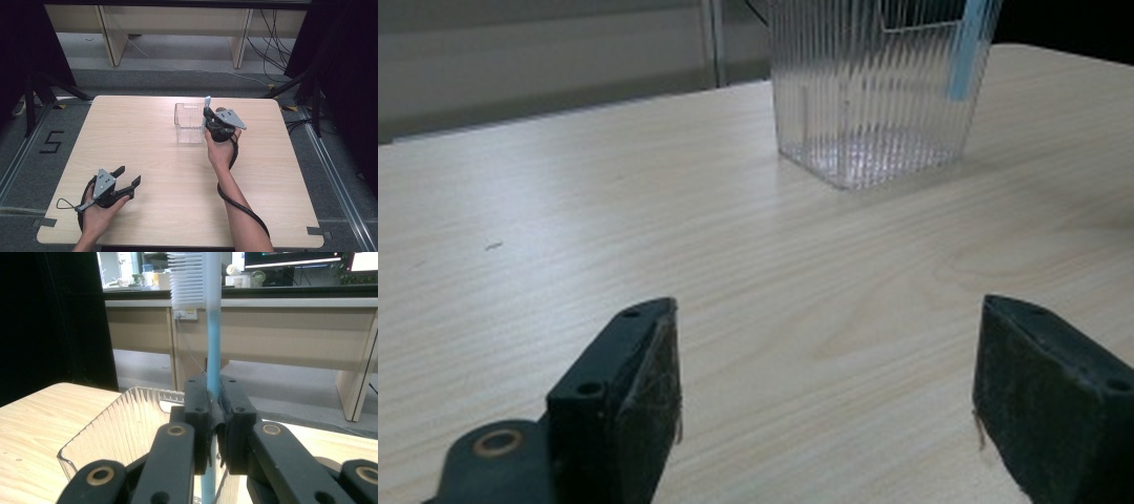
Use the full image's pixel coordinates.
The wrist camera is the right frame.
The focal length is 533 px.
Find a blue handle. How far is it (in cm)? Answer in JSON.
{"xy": [966, 55], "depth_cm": 29.3}
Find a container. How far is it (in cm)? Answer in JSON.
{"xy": [874, 84], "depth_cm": 27.4}
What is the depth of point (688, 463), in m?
0.157
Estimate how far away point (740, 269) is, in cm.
24.2
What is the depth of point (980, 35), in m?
0.291
